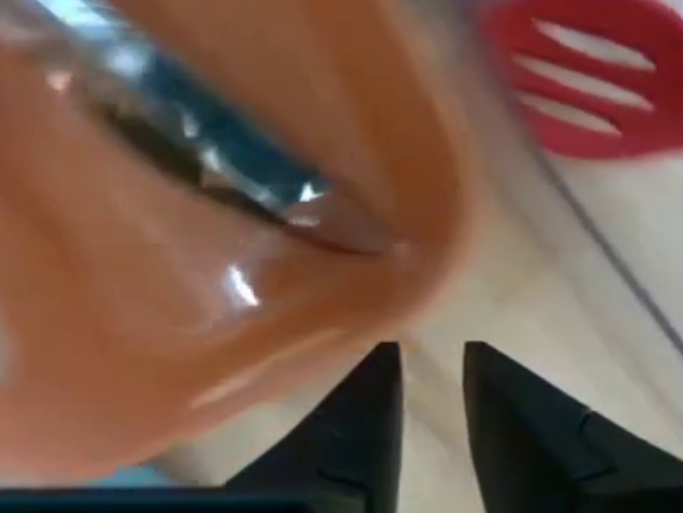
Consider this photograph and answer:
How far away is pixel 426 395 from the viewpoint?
0.213 metres

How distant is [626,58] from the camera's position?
0.598 feet

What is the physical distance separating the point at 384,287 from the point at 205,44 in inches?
4.28

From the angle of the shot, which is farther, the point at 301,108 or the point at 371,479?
the point at 301,108

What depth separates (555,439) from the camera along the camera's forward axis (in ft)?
0.218

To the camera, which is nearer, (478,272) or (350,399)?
(350,399)

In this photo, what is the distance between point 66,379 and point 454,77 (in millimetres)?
180

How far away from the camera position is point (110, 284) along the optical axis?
211mm

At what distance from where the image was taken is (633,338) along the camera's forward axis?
0.206 m

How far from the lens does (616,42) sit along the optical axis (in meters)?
0.183

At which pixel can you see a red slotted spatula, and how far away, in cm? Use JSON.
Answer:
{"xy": [617, 73], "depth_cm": 17.7}

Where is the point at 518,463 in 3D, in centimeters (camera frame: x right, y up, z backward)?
(2.4, -2.9, -7.5)

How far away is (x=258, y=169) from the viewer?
0.676ft

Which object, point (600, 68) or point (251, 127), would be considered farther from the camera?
point (251, 127)

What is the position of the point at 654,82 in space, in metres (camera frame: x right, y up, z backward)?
(0.097, 0.054, -0.169)

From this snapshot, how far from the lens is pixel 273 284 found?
214 mm

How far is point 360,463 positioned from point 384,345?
41 millimetres

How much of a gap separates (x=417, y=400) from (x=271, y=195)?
0.094 meters

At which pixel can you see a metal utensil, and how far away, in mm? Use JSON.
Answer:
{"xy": [193, 131], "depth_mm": 200}
